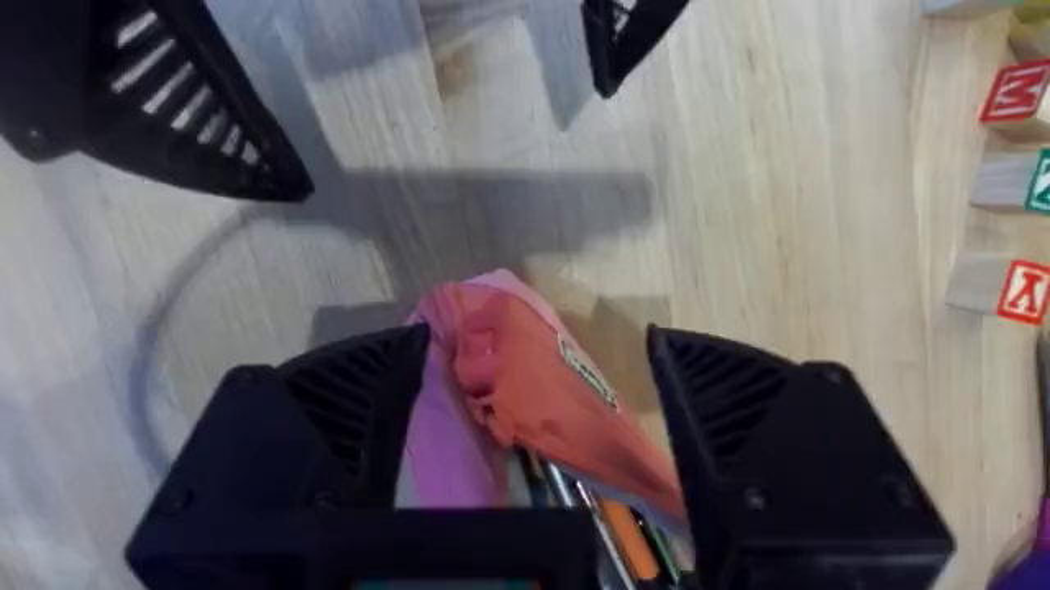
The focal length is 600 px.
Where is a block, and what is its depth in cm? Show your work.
Pixel: (996, 284)
Edge pixels: (993, 314), (1006, 258)
Size in the image = √((1006 - 993)² + (314 - 258)²) = 57 px
True size ≈ 2.8 cm
Distance = focal length × true size / size in the image = 600 × 2.8 / 57 = 29.5 cm
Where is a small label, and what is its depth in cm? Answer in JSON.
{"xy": [575, 361], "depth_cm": 23.1}
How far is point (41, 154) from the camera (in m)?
0.131
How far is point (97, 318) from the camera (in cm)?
24.3
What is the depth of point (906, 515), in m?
0.110
